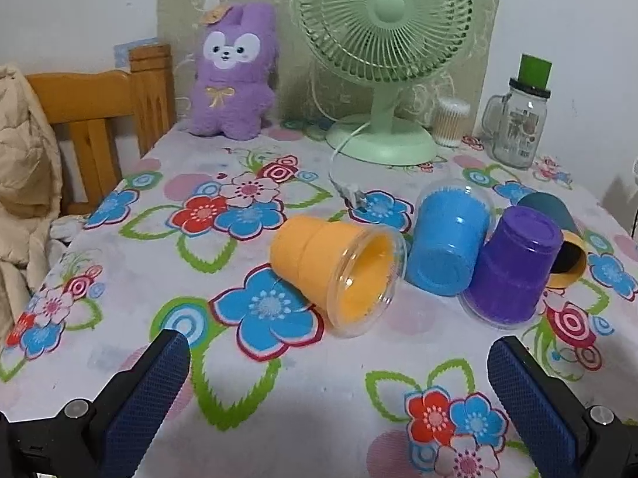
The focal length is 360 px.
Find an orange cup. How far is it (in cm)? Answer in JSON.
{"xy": [338, 271], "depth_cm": 21.5}
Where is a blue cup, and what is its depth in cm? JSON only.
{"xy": [445, 239], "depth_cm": 26.5}
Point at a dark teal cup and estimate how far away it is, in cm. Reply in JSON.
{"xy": [549, 205], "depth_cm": 32.5}
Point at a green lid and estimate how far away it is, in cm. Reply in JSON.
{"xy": [535, 71], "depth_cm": 45.8}
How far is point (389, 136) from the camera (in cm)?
52.0
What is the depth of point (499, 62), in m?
0.57
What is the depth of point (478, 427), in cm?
18.9
